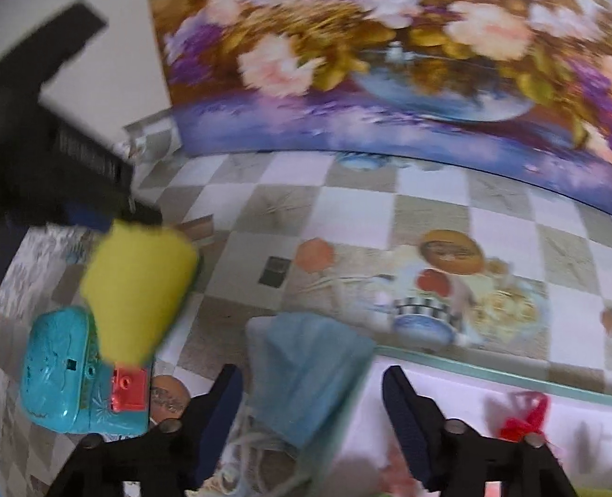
Seen from the camera, the spot at pixel (165, 155) lies further off than the spot at pixel (168, 224) by about 10.4 cm.
The distance between the lens and the spot at pixel (116, 233) is 13.6 cm.
The depth of the spot at pixel (164, 163) minus the depth of the spot at pixel (261, 70) comes out to 11.4 cm.
Of the spot at pixel (219, 219) and the spot at pixel (150, 386), the one with the larger depth is the spot at pixel (219, 219).
The distance of the spot at pixel (165, 155) from the spot at pixel (116, 233) is about 29.9 cm.
distance from the spot at pixel (164, 163) to the spot at pixel (150, 386) is roughly 30.5 cm
